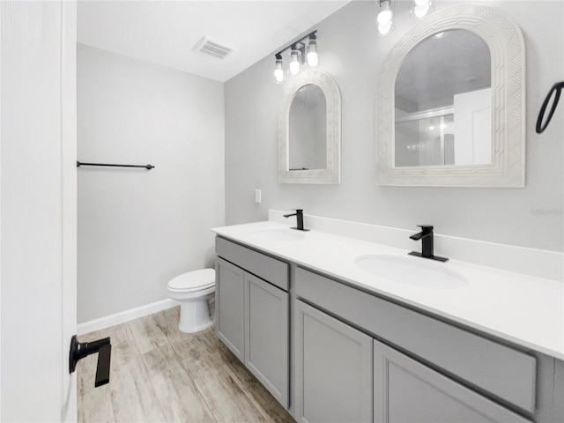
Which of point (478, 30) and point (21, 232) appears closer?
point (21, 232)

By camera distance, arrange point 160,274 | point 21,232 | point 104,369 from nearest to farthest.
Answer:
point 21,232, point 104,369, point 160,274

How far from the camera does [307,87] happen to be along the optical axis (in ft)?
6.10

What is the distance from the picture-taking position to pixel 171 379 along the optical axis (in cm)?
163

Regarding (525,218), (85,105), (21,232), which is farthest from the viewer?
(85,105)

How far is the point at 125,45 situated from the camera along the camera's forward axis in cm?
204

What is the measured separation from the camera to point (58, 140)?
16.3 inches

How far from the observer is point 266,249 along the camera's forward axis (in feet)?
4.39

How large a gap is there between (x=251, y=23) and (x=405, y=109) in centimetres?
125

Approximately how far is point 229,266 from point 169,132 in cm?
153

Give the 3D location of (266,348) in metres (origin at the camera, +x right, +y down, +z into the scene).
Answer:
(-0.08, 0.75, 1.39)

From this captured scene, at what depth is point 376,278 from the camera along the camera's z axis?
929 mm

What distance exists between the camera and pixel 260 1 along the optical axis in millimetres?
1572

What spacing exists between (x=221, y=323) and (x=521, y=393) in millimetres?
1623

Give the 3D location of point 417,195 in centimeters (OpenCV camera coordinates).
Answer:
(70, -8, 131)

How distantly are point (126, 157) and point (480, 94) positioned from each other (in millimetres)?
2493

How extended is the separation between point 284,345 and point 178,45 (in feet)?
7.62

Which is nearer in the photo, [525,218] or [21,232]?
[21,232]

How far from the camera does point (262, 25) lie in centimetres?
180

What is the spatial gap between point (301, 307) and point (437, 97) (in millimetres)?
1188

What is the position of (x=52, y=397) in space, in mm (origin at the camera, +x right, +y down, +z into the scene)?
(-338, 273, 373)

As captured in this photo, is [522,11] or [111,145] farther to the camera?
[111,145]

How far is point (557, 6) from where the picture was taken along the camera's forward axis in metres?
0.93
